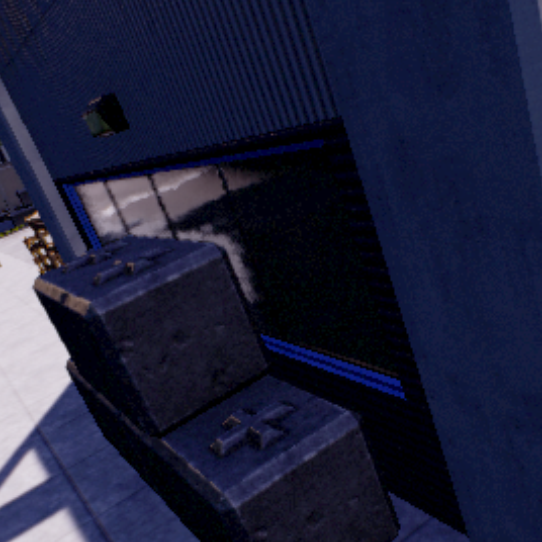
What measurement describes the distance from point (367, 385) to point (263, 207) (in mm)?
1355

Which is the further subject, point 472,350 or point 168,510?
point 168,510

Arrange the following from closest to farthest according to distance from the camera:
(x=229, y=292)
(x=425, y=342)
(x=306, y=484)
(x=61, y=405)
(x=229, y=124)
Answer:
(x=425, y=342)
(x=306, y=484)
(x=229, y=124)
(x=229, y=292)
(x=61, y=405)

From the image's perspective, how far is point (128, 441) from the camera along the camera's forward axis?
5.21m

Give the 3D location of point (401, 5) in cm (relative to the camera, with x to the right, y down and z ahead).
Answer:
(42, -81, 216)

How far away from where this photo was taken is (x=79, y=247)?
30.1 ft

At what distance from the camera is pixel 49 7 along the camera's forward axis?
19.1 ft

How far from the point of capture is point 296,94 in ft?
10.7

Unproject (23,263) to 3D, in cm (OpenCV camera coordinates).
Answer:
(-834, -3, 2288)

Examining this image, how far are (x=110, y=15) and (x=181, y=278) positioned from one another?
6.40ft

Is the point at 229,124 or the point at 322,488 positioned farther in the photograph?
the point at 229,124

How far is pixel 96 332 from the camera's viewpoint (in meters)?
3.95

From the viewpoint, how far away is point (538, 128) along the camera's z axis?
190cm

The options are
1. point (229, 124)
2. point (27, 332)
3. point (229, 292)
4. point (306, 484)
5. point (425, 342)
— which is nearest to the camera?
point (425, 342)

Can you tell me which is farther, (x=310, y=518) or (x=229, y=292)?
(x=229, y=292)

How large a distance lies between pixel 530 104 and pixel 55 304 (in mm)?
3763

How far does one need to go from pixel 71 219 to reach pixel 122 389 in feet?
18.1

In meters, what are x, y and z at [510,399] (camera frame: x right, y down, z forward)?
(0.96, 0.52, 2.47)

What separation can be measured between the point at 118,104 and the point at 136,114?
30 cm

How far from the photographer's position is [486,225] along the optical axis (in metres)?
2.22

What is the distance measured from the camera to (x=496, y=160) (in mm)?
2070

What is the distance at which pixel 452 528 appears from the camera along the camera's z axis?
378 centimetres

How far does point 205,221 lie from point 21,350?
781 centimetres
